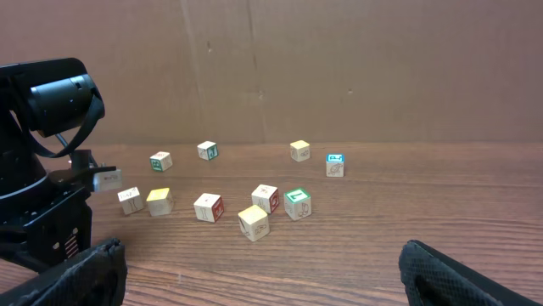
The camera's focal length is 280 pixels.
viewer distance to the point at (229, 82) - 61.8 cm
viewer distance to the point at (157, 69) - 64.5 cm
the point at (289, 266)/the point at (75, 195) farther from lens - The point at (289, 266)
